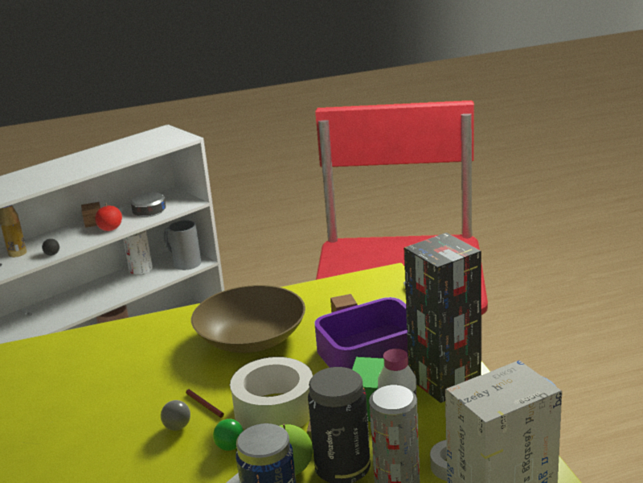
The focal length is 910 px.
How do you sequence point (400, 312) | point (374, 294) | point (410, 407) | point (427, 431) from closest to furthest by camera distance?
point (410, 407) < point (427, 431) < point (400, 312) < point (374, 294)

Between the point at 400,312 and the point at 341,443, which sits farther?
the point at 400,312

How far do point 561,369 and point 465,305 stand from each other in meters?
1.68

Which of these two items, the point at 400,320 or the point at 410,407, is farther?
the point at 400,320

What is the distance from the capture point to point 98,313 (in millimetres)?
2206

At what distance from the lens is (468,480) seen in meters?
0.98

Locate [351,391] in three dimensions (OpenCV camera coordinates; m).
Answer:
(0.034, 0.172, 1.042)

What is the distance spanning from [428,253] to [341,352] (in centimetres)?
20.8

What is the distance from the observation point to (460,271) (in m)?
1.16

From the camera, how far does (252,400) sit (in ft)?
3.87

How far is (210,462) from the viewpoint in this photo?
1.15m

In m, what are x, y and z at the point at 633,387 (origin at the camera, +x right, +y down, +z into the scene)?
(0.904, 0.422, 2.636)

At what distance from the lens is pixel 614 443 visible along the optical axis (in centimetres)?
242.4

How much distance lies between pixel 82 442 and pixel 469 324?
0.54 metres

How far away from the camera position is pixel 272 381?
1264 mm

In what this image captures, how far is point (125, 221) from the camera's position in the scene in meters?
2.26

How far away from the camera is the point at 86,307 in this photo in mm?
2234

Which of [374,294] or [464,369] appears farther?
[374,294]

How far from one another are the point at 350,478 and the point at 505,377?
237 mm

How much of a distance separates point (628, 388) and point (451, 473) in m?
1.80

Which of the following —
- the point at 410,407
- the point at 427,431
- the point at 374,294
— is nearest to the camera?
the point at 410,407

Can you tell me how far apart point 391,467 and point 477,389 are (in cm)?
14.8

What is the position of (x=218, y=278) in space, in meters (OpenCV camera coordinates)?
(-0.275, 0.098, 2.427)
